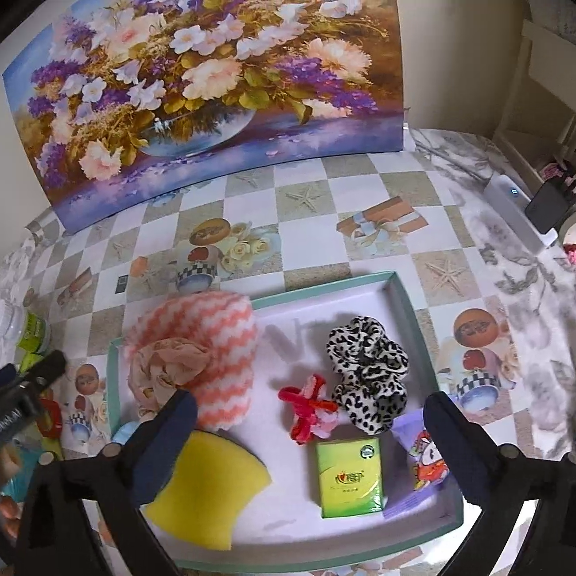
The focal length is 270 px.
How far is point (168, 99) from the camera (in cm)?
23.2
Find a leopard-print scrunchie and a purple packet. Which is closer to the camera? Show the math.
Leopard-print scrunchie: pixel (373, 364), depth ~ 20.0 cm
Purple packet: pixel (427, 471), depth ~ 14.5 cm
Comparison: 14.5 < 20.0
Closer to the camera: purple packet
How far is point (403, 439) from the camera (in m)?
0.149
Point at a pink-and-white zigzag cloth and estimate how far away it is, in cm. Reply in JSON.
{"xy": [218, 321], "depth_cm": 20.9}
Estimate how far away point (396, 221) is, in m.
0.279
